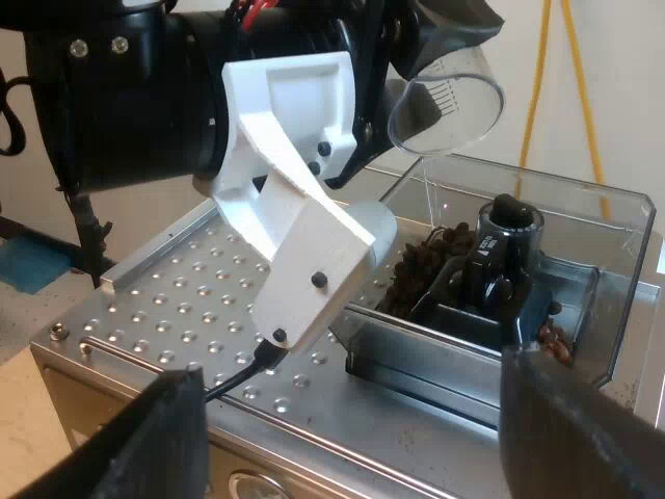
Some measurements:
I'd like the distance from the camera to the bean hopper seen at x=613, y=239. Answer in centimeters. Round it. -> About 36 cm.
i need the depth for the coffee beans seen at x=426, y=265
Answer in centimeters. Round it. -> About 37 cm.
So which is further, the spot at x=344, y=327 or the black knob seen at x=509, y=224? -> The black knob seen at x=509, y=224.
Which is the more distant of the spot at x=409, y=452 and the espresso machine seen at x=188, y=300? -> The espresso machine seen at x=188, y=300.
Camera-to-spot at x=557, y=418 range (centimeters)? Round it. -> About 9 cm.
